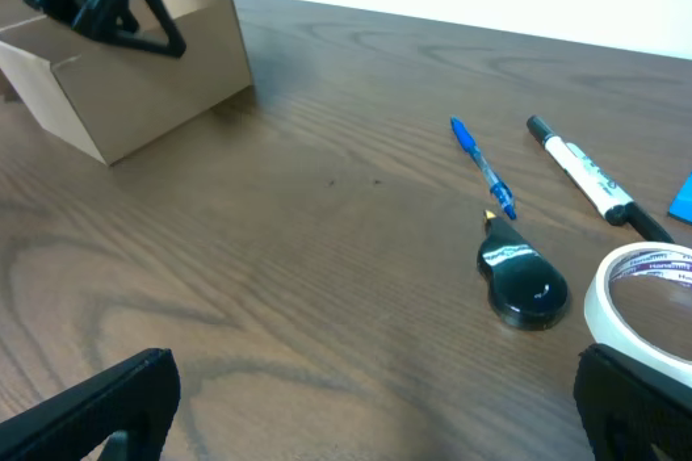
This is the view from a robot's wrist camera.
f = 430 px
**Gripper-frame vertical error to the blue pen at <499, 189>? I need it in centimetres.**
down: 4.3 centimetres

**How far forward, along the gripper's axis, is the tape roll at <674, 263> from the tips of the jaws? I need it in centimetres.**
16.0 centimetres

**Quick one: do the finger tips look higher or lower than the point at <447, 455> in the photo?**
higher

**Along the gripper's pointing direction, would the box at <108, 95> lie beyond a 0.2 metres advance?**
yes

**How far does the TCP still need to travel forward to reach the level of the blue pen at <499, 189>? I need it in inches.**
9.5 inches

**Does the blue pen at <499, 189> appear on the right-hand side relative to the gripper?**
yes

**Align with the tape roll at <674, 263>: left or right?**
right

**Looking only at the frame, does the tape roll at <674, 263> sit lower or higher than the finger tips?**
higher

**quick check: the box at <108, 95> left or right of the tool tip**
left

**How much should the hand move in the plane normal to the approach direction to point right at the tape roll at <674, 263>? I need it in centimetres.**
right: 18.8 centimetres, down: 6.2 centimetres

